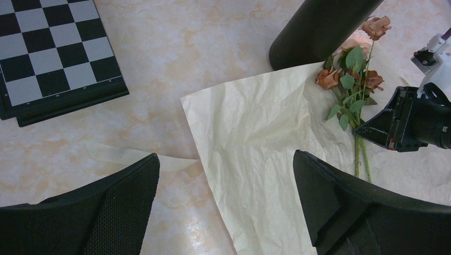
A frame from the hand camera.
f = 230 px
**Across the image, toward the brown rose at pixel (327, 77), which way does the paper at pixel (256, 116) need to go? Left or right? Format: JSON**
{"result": "right"}

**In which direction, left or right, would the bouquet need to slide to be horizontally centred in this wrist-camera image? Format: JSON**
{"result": "left"}

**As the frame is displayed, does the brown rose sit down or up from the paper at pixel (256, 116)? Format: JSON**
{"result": "up"}

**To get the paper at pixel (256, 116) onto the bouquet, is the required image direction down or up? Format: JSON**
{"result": "up"}

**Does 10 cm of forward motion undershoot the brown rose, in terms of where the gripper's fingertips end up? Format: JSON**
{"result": true}

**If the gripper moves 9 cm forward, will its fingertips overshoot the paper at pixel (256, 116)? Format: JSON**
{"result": false}

